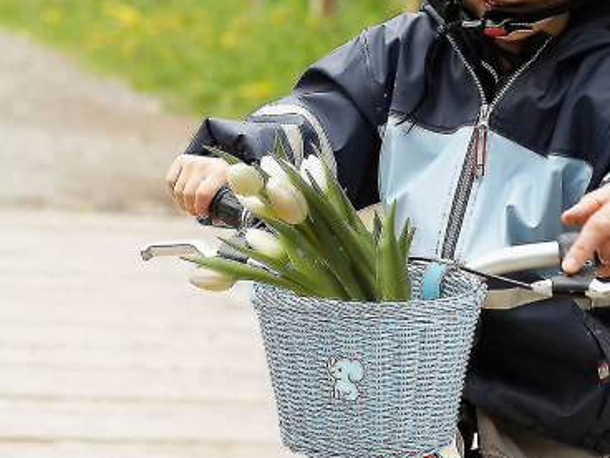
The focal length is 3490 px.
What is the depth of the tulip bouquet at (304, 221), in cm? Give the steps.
Opposite edges: (228, 185), (412, 228)
Physical size ≈ 24.9 cm
Apparent size = √((412 - 228)² + (228 - 185)²) = 189 px
Distance from the camera = focal length · physical size / apparent size = 3490 · 24.9 / 189 = 459.8 cm
